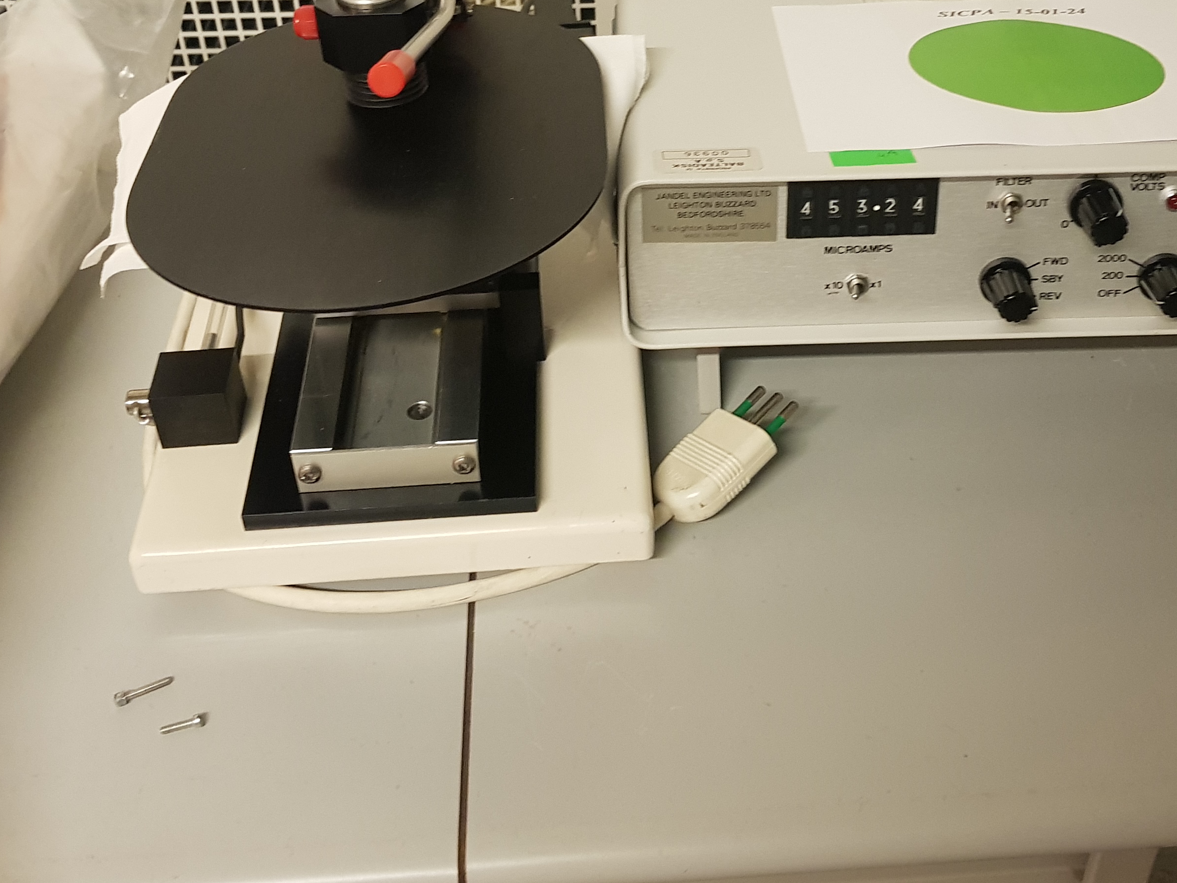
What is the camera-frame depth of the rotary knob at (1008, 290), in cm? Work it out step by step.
Edge pixels: (1011, 257), (1011, 323)
Real size across the line of sight ≈ 3.0 cm
Size in the image = 323 - 257 = 66 px
Focal length ≈ 1490 px
Distance from the camera = focal length × real size / size in the image = 1490 × 3.0 / 66 = 67.7 cm
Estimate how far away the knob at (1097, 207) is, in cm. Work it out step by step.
Edge pixels: (1077, 187), (1123, 237)
Real size across the line of sight ≈ 3.1 cm
Size in the image = √((1123 - 1077)² + (237 - 187)²) = 68 px
Distance from the camera = focal length × real size / size in the image = 1490 × 3.1 / 68 = 67.9 cm
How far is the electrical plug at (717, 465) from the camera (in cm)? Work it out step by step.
Edge pixels: (654, 528), (785, 397)
Real size across the line of sight ≈ 8.1 cm
Size in the image = √((785 - 654)² + (528 - 397)²) = 185 px
Distance from the camera = focal length × real size / size in the image = 1490 × 8.1 / 185 = 65.2 cm
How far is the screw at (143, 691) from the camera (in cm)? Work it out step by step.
Edge pixels: (113, 700), (174, 680)
Real size across the line of sight ≈ 2.4 cm
Size in the image = √((174 - 113)² + (700 - 680)²) = 64 px
Distance from the camera = focal length × real size / size in the image = 1490 × 2.4 / 64 = 55.9 cm
